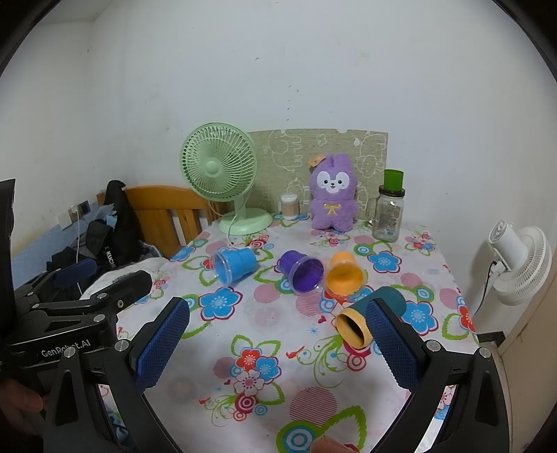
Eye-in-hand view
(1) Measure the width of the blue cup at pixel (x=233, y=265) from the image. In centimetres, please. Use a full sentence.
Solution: The span of the blue cup at pixel (x=233, y=265) from edge to edge is 6.3 cm.
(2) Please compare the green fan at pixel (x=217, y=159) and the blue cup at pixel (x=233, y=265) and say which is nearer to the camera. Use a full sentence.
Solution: When the green fan at pixel (x=217, y=159) and the blue cup at pixel (x=233, y=265) are compared by distance to the camera, the closer is the blue cup.
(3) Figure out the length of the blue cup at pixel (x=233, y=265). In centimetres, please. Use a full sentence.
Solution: Judging from the image, the blue cup at pixel (x=233, y=265) is about 9.5 cm long.
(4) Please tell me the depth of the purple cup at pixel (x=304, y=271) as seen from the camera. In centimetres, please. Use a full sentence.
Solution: The scene depth at the purple cup at pixel (x=304, y=271) is 41.4 cm.
